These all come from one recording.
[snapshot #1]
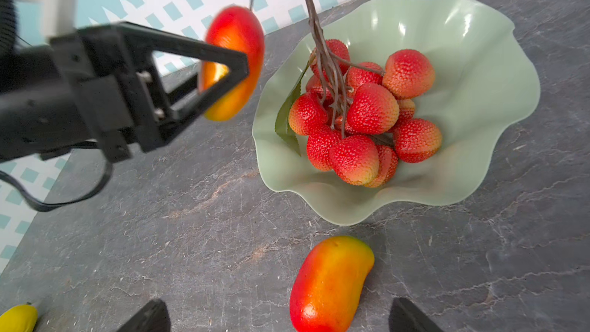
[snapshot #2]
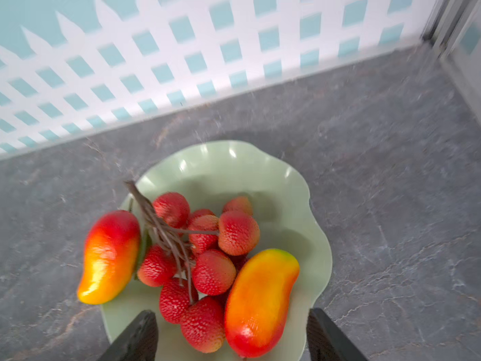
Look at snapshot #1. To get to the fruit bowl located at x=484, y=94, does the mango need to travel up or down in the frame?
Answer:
Up.
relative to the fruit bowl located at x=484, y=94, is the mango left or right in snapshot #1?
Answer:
Left.
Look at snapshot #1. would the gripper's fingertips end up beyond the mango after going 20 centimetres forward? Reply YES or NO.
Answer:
YES.
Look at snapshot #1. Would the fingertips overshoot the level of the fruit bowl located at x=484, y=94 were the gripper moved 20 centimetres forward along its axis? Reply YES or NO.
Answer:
YES.
